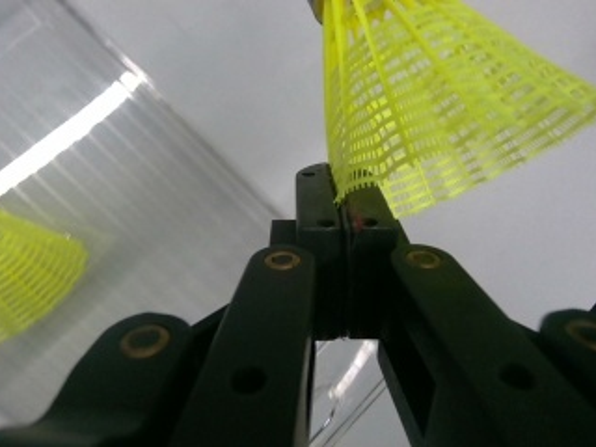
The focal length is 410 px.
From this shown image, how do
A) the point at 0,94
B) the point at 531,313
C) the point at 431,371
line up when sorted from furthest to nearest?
1. the point at 531,313
2. the point at 0,94
3. the point at 431,371

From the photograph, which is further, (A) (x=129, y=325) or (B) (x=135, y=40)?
(B) (x=135, y=40)

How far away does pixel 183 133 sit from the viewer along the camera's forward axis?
0.21 metres

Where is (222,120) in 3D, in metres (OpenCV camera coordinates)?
(-0.039, -0.054, 0.211)

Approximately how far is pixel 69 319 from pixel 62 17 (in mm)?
146

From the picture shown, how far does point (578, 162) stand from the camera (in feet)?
0.82

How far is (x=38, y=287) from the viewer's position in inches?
7.41

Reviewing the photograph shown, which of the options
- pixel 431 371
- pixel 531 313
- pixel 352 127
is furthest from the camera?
pixel 531 313

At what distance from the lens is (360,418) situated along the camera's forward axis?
0.22 meters

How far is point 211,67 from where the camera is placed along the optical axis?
210mm

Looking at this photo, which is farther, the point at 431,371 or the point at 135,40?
the point at 135,40

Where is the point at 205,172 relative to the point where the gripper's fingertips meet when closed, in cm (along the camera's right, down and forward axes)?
(-5.5, -2.2, 10.1)

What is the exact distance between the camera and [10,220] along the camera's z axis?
7.31 inches

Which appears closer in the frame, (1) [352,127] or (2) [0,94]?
(1) [352,127]

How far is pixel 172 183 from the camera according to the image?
20.6 centimetres

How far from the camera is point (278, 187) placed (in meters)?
0.22

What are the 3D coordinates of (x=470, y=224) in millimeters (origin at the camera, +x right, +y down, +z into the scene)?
(102, 1, 235)

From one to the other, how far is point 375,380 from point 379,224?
0.17 m

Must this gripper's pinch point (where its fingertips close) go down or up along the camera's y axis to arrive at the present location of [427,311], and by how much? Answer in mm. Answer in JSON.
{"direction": "down", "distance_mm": 19}

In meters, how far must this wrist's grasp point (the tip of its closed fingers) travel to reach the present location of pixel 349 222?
0.02

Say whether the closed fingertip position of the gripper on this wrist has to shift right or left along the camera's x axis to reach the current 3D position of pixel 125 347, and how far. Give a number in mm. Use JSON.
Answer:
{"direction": "left", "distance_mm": 33}

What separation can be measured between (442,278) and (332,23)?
65 mm

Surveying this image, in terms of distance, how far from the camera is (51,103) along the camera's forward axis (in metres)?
0.20

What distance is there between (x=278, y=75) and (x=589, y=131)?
200 mm

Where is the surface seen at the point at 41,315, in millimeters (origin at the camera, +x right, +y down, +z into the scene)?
(-121, 44, 193)

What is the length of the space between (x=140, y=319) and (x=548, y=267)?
25.3 centimetres

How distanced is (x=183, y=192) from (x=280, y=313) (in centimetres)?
15.5
